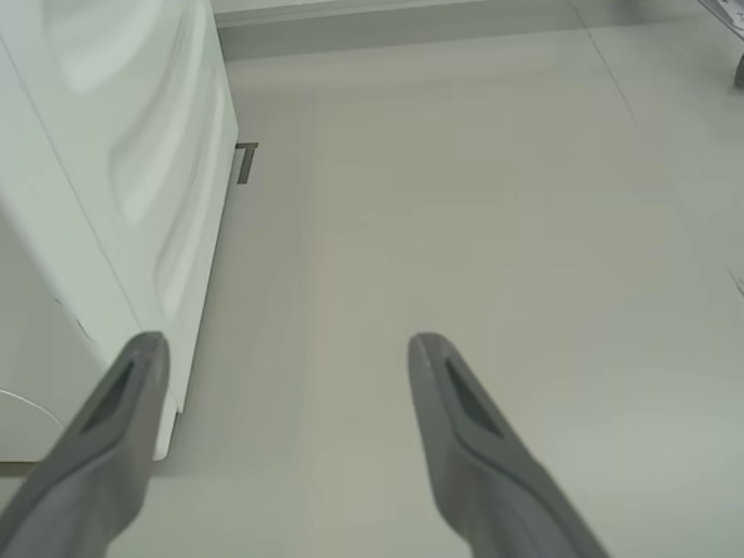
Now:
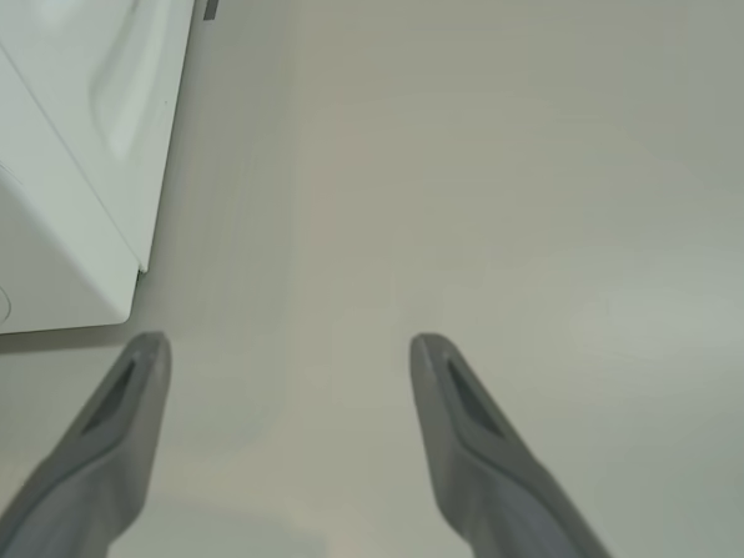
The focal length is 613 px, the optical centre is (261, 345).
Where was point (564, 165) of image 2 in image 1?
[544, 341]
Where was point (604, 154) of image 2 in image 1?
[578, 333]
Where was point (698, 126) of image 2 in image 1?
[656, 314]
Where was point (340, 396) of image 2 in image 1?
[348, 537]
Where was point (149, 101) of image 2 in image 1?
[194, 264]
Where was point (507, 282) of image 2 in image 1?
hidden
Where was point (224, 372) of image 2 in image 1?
[246, 507]
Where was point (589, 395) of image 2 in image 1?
hidden
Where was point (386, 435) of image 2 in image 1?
out of view
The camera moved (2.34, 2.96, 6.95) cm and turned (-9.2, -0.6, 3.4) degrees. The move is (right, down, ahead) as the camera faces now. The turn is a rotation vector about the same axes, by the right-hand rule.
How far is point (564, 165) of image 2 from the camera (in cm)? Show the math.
Same point in image 1: (544, 341)
Lens distortion: small
With the camera's turn undone = (544, 341) rotated by (9.2, 0.6, -3.4) degrees = (553, 224)
Shift in y = 224 - 165 = 59 px
Pixels from centre = 224 - 345 = -121 px
Depth = (focal length * move down - pixels from centre * move ahead) / shift = (613 * 2.96 - (-121) * 6.95) / 59 = (1814.48 - (-840.95)) / 59 = 2655.43 / 59 = 45.0 cm
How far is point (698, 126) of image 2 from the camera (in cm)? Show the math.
Same point in image 1: (656, 314)
Lens distortion: too large to triangulate
Depth: about 43.5 cm
